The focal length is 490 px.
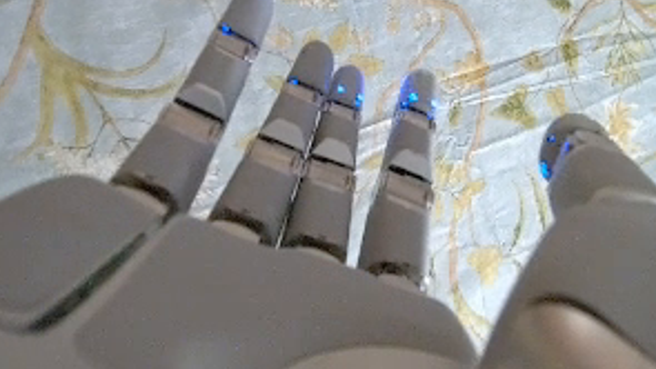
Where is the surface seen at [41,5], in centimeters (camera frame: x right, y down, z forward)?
(-24.3, -14.3, 42.3)

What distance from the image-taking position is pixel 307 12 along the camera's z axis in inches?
18.81

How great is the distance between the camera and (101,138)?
1.460 ft

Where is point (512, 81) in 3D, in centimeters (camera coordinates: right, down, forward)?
(20.9, -10.9, 53.7)

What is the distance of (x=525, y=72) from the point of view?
53.9 cm

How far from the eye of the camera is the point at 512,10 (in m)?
0.529

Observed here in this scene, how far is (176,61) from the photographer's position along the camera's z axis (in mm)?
453

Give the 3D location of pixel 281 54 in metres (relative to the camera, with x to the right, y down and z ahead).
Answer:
(-0.044, -0.119, 0.474)

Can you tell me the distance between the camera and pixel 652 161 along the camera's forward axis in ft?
1.940

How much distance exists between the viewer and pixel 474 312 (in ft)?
1.806

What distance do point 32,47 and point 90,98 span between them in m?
0.059

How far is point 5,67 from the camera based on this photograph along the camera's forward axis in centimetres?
42.2

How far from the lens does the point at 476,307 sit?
550 mm

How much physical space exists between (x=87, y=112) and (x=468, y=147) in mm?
374

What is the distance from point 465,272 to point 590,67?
0.269 meters
